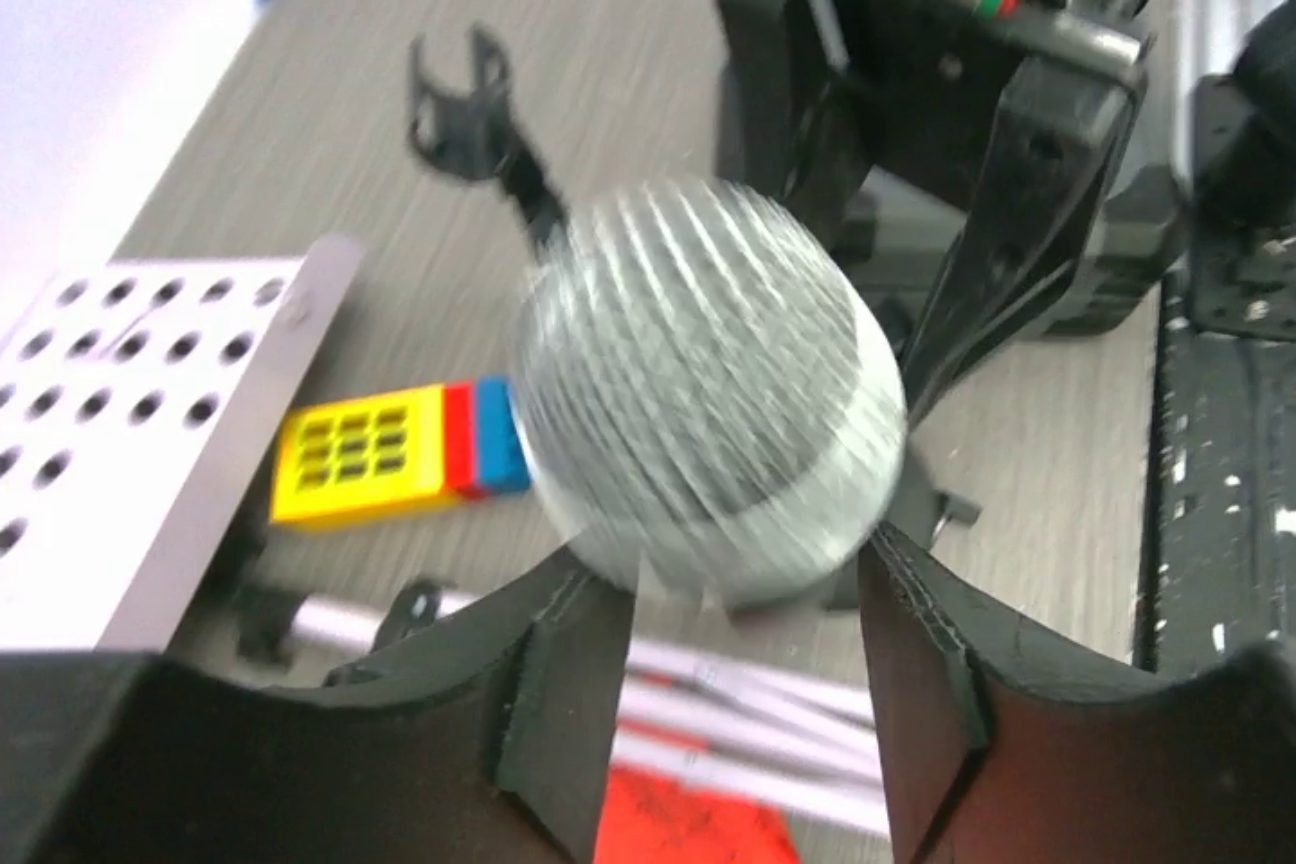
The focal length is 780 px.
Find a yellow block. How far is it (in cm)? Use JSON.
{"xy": [362, 445], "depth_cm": 44.2}
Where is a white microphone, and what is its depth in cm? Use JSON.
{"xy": [711, 404], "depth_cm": 9.8}
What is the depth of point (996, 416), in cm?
45.8
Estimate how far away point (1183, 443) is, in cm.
44.3
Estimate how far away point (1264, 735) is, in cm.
3.6
